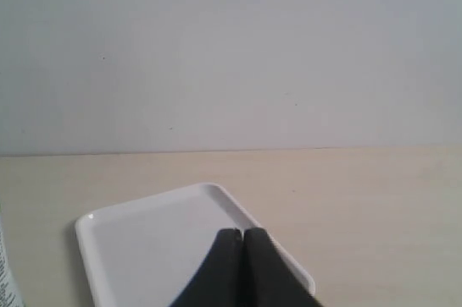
Lining my fingers up with the tray seen at column 151, row 265 takes a sideways move of 90 mm to the left.
To aim directly at the tray seen at column 151, row 265, the end effector must shift, in its own camera frame, down.
Depth-wise, along the approach, the tray seen at column 151, row 265 lies in front of the fingers by 268 mm.
